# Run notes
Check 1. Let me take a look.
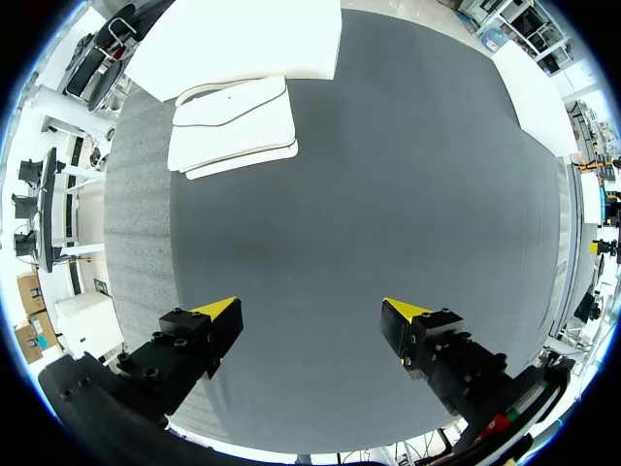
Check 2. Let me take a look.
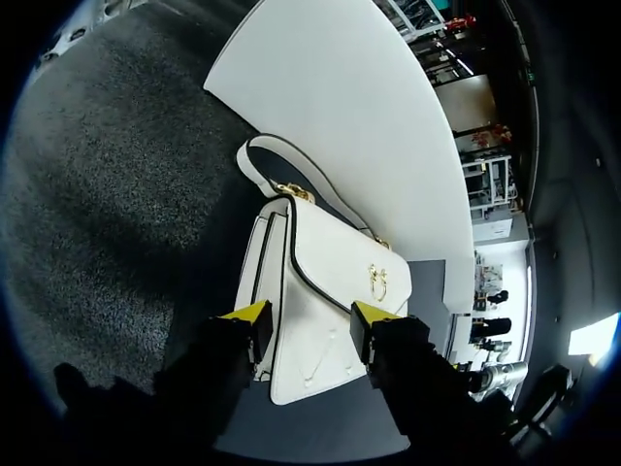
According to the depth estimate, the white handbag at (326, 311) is 122 mm from the camera.
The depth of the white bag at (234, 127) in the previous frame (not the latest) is 246 mm.
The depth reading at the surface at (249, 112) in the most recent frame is 154 mm.
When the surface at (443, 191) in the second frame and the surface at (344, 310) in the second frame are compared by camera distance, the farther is the surface at (443, 191) in the second frame.
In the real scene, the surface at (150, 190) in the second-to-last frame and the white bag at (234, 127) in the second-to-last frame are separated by 235 mm, point to point.
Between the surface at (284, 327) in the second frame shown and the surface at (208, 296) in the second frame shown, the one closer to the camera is the surface at (284, 327) in the second frame shown.
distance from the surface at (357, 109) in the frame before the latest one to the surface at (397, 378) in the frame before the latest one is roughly 538 mm
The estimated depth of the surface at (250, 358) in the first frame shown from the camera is 328 mm.
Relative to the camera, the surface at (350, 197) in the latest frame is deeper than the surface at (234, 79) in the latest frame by 100 mm.
